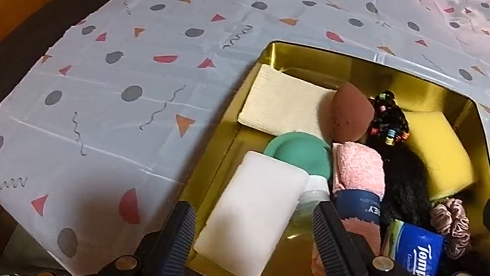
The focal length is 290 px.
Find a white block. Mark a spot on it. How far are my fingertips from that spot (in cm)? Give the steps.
Where the fingertips would meet: at (252, 206), depth ~ 13.1 cm
White block: at (255, 216), depth ~ 21.8 cm
Ahead = object depth - fingertip depth = 21.8 - 13.1 = 8.7 cm
Right of the fingertips ~ 0.2 cm
Down from the fingertips ~ 3.2 cm
Distance = sqrt(ahead**2 + right**2 + down**2) = sqrt(8.7**2 + 0.2**2 + 3.2**2) = 9.3 cm
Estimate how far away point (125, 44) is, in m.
0.432
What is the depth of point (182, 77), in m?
0.376
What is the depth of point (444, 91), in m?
0.301
